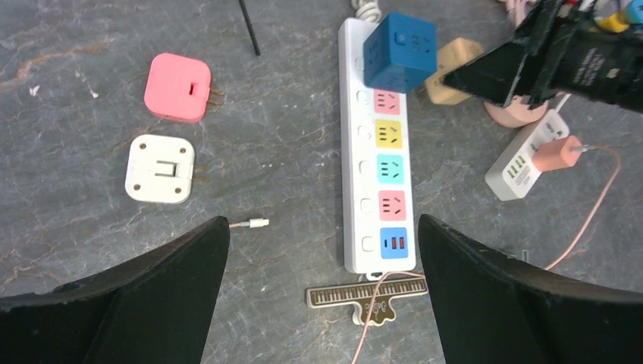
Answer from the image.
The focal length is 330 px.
lateral correction for the white adapter near (x=159, y=168): left
the pink adapter near (x=178, y=87) lateral side: left
the piano-print tag L/R: right
the white adapter near (x=159, y=168) distance to camera (centimeters): 31
